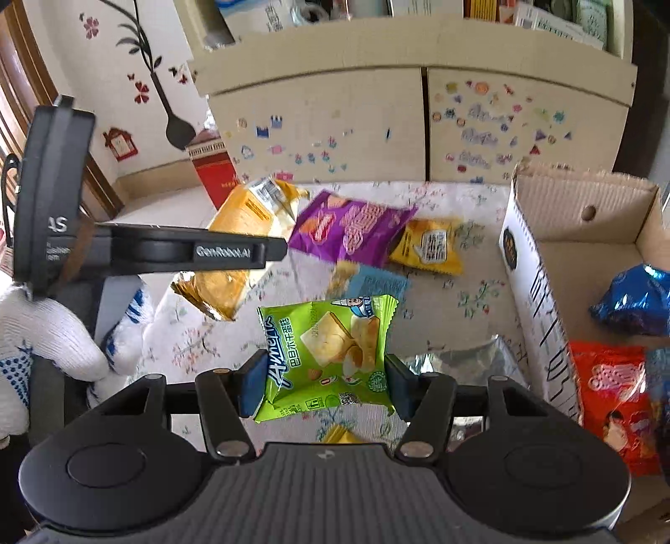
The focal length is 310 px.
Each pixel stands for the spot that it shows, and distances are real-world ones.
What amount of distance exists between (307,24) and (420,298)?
30.4cm

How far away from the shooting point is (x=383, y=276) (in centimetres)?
24.9

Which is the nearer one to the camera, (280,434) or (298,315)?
(298,315)

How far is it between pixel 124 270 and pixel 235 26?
13.12 inches

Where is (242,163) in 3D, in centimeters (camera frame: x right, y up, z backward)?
(-11.7, 17.2, -40.4)

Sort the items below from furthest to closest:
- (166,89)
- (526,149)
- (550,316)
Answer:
(166,89) > (526,149) > (550,316)

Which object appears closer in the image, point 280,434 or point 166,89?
point 280,434

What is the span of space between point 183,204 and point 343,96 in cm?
89.1

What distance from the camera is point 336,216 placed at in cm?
29.4

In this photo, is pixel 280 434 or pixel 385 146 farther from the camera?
pixel 385 146

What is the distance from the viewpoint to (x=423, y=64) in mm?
249

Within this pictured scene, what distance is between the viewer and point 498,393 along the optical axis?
0.075m

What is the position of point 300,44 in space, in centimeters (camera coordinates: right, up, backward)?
(-2.7, 25.6, -25.8)

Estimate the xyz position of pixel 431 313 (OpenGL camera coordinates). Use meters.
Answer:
(0.086, -0.022, -0.242)

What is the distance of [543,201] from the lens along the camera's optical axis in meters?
0.218

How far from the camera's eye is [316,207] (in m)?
0.324

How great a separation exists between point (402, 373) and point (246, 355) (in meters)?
0.173

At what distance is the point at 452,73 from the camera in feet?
0.814

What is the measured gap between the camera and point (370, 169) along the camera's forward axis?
37.2 cm

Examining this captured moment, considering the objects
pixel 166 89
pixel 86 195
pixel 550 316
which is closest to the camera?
pixel 550 316

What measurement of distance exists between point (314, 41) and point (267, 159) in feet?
0.575

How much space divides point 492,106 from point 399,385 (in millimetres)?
320

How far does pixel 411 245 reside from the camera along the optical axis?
0.276 m
